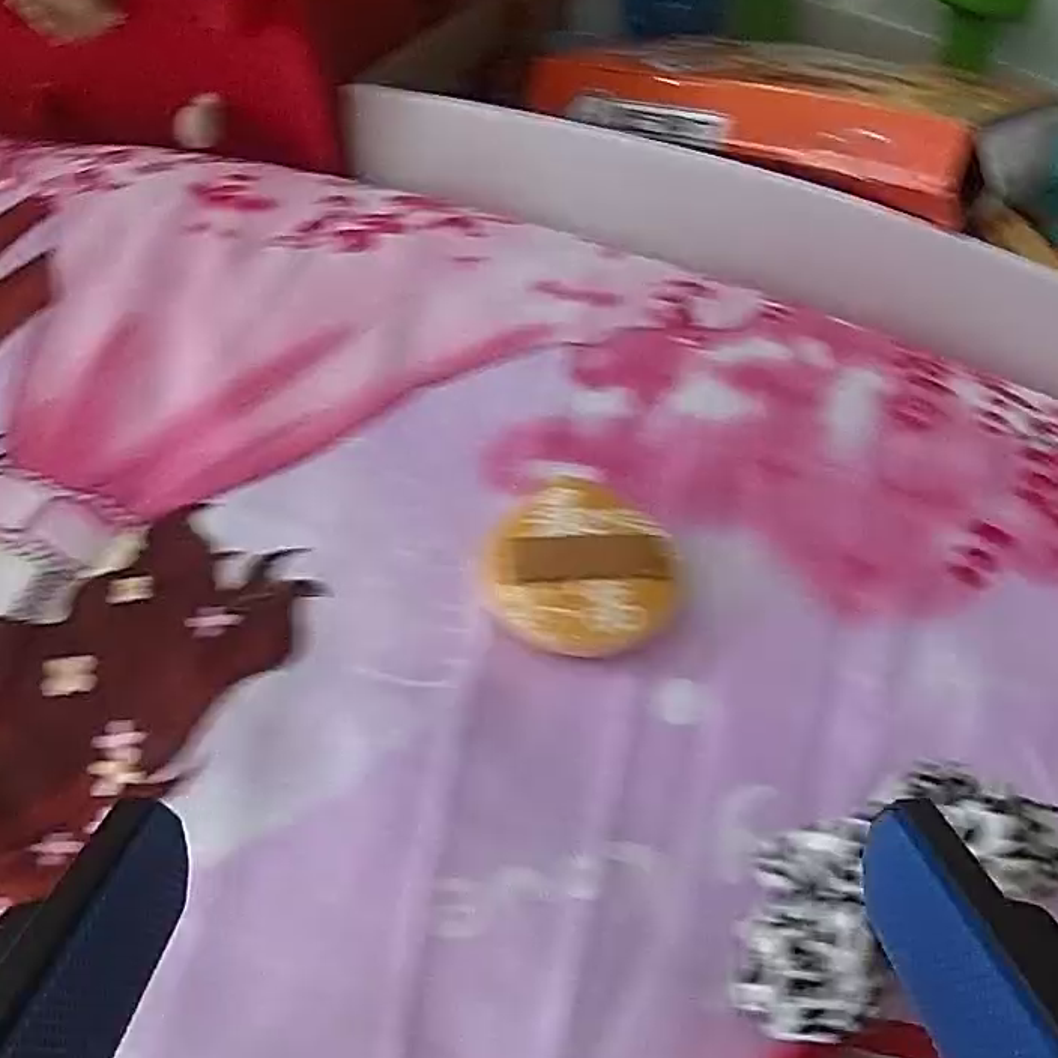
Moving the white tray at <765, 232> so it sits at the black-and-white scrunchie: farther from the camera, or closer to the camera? Closer.
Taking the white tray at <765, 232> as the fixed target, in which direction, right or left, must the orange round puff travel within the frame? Right.
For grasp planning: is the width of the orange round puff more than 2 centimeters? Yes.
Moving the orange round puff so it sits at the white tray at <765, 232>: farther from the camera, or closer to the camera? Farther.
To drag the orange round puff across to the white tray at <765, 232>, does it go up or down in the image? Up.
